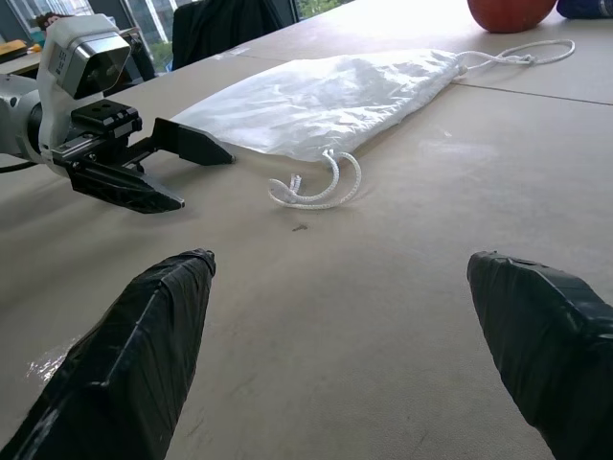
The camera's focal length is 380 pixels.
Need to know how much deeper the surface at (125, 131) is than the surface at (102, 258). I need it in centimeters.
3.8
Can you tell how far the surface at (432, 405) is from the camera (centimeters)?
12.0
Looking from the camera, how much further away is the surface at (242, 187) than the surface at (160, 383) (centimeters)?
19.9
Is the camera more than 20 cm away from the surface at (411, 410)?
no
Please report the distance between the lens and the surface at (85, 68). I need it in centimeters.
23.7
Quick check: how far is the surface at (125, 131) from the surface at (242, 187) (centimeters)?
9.9
